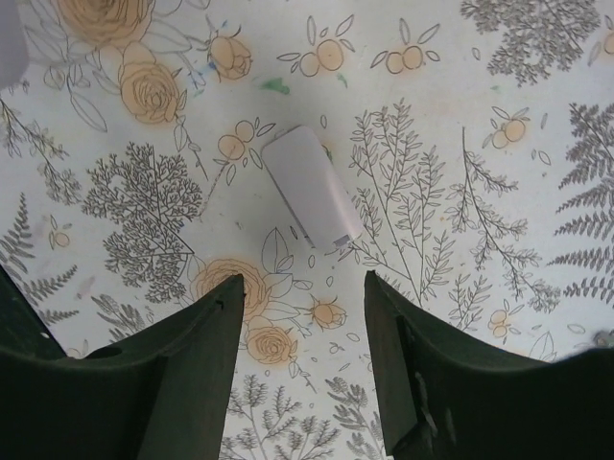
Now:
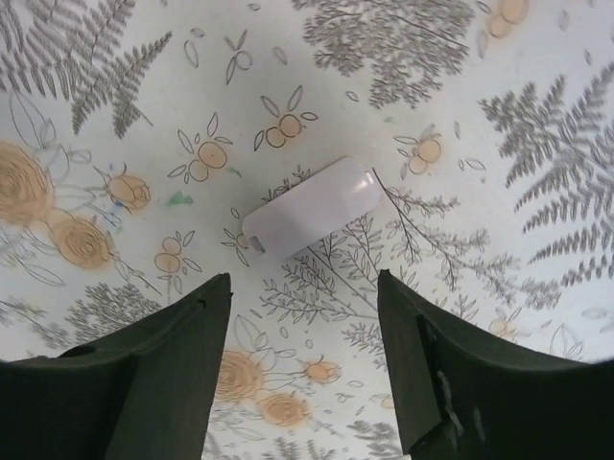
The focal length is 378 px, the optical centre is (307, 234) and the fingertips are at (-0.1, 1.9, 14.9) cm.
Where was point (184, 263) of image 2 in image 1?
[248, 153]
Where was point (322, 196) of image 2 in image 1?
[410, 136]
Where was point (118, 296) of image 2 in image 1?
[160, 165]
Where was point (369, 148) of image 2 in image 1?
[469, 107]
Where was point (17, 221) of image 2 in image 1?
[90, 41]
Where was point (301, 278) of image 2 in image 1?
[354, 210]
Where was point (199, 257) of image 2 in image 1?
[266, 153]
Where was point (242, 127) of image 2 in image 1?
[370, 40]
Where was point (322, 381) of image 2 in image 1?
[324, 325]
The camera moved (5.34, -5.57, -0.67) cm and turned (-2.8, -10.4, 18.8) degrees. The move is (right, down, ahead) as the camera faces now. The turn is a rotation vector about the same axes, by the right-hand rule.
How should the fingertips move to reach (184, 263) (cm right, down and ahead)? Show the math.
Same point in image 1: (248, 153)
Lens distortion: small
Without the rotation = (248, 153) rotated by (2.8, 10.4, -18.8) degrees = (290, 148)
Shift in y = 148 - 263 = -115 px
Pixels from centre = 148 - 234 = -86 px
Depth = (focal length * move down - pixels from centre * move ahead) / shift = (378 * (-5.57) - (-86) * (-0.67)) / (-115) = (-2105.46 - 57.62) / (-115) = -2163.08 / (-115) = 18.8 cm
Right of the camera = (x - centre x) * depth / focal length = (184 - 307) * 18.8 / 378 = -6.1 cm
Down from the camera = (y - centre y) * depth / focal length = (263 - 234) * 18.8 / 378 = 1.4 cm
From the fingertips = (right, down, depth) - fingertips = (-6.1, 1.4, 18.8) - (-0.1, 1.9, 14.9) = (-6.0, -0.5, 3.9) cm
Between the fingers? no
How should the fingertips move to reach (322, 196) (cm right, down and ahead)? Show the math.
Same point in image 1: (410, 136)
Lens distortion: small
Without the rotation = (410, 136) rotated by (2.8, 10.4, -18.8) degrees = (445, 68)
Shift in y = 68 - 196 = -128 px
Pixels from centre = 68 - 234 = -166 px
Depth = (focal length * move down - pixels from centre * move ahead) / shift = (378 * (-5.57) - (-166) * (-0.67)) / (-128) = (-2105.46 - 111.22) / (-128) = -2216.68 / (-128) = 17.3 cm
Right of the camera = (x - centre x) * depth / focal length = (322 - 307) * 17.3 / 378 = 0.7 cm
Down from the camera = (y - centre y) * depth / focal length = (196 - 234) * 17.3 / 378 = -1.7 cm
From the fingertips = (right, down, depth) - fingertips = (0.7, -1.7, 17.3) - (-0.1, 1.9, 14.9) = (0.8, -3.6, 2.4) cm
Between the fingers? no
